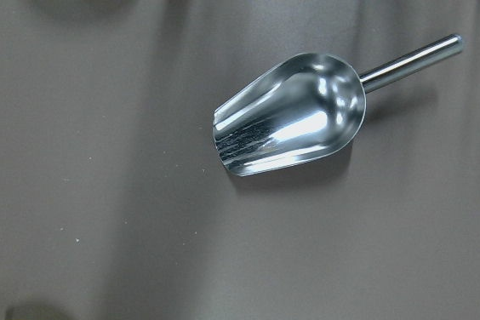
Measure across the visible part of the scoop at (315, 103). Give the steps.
Real size ≈ 20.0 cm
Opposite edges: (213, 138), (420, 69)
Size in the image = √((420 - 213)² + (138 - 69)²) = 218 px
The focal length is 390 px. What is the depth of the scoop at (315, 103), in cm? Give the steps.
Distance = focal length × real size / size in the image = 390 × 20.0 / 218 = 35.8 cm
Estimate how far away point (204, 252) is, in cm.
39.0
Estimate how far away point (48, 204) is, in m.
0.395
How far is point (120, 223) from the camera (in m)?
0.393
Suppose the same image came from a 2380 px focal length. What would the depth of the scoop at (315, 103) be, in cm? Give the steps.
Distance = focal length × real size / size in the image = 2380 × 20.0 / 218 = 218.3 cm
